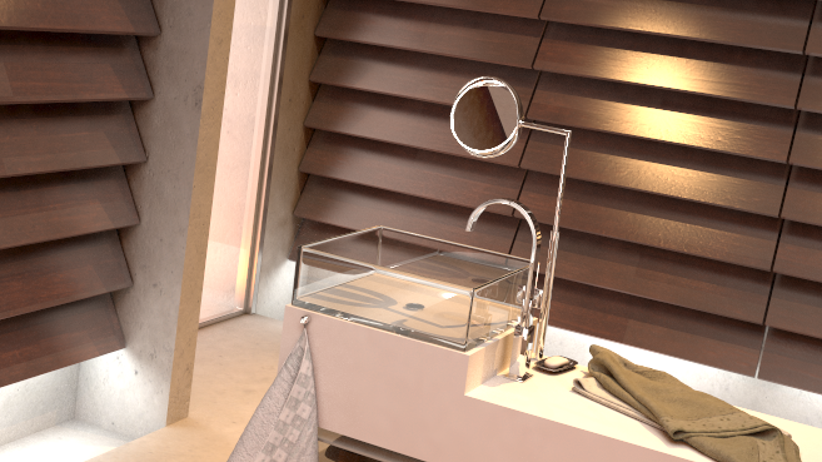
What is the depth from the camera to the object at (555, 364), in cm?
236.3
